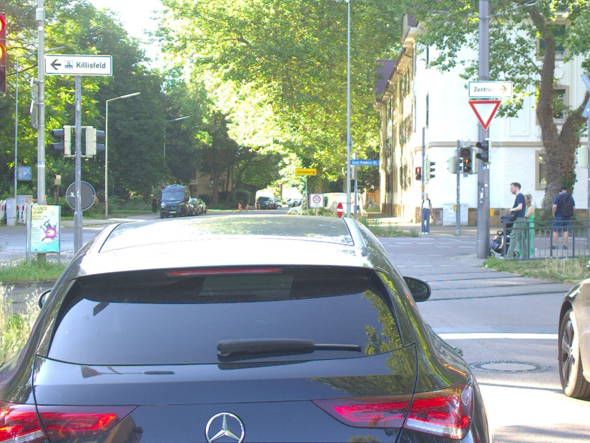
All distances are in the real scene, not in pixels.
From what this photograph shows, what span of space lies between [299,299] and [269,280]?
4.9 inches

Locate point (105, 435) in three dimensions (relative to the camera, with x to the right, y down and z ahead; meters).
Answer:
(-0.54, 0.61, 3.61)

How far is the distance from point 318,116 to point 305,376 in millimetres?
61216

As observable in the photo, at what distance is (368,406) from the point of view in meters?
3.58

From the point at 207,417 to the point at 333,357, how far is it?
47cm

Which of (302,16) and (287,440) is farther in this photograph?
(302,16)

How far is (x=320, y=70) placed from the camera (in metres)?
61.7

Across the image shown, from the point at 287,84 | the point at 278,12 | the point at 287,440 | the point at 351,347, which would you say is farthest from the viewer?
the point at 287,84

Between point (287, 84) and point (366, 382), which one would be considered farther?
point (287, 84)

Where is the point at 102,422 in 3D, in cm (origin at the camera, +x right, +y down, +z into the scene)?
(-56, 58, 365)

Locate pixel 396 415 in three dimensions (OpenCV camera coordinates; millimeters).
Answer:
(296, 562, 3685)

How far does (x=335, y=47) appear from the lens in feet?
205

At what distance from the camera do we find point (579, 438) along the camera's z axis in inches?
308

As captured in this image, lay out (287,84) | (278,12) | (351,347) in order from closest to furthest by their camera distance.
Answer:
(351,347)
(278,12)
(287,84)

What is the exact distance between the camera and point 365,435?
12.2 ft

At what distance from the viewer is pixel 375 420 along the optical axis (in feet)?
12.1

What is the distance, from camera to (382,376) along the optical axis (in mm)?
3852

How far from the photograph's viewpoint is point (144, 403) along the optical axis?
367cm

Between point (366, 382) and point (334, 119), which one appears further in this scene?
point (334, 119)

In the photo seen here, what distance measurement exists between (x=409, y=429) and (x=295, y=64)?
61.7 metres

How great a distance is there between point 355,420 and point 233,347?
43 cm

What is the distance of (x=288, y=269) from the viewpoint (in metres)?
4.11

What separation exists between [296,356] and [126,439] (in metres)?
0.55
